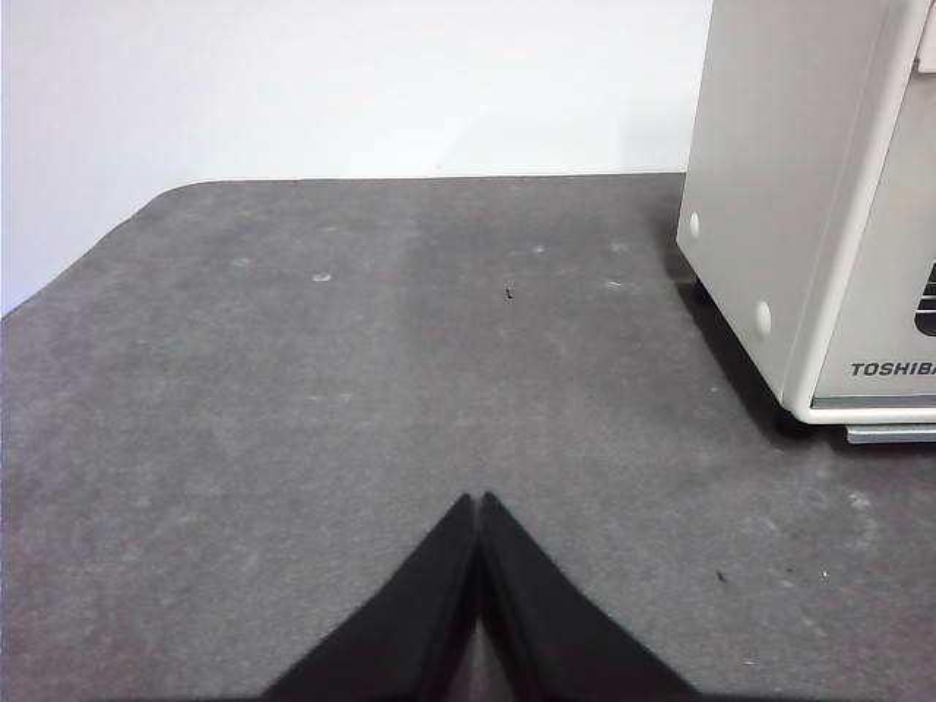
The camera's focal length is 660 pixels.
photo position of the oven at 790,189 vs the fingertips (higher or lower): Higher.
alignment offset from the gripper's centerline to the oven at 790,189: 13.8 cm right, 3.5 cm up.
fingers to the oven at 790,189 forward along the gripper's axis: 20.1 cm.
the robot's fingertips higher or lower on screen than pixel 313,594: Higher.
